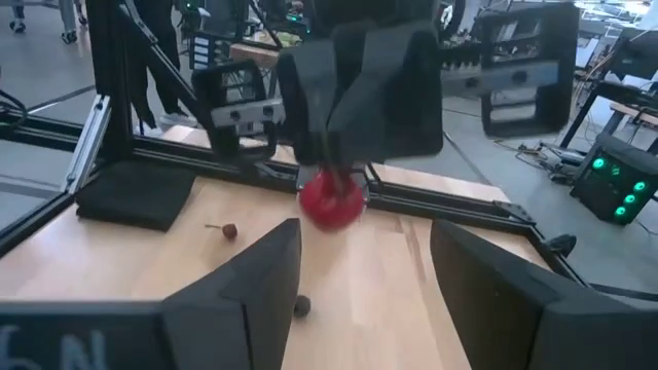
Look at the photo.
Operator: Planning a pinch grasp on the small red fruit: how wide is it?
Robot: 0.8 in
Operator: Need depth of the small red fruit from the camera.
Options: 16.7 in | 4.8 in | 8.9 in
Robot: 4.8 in
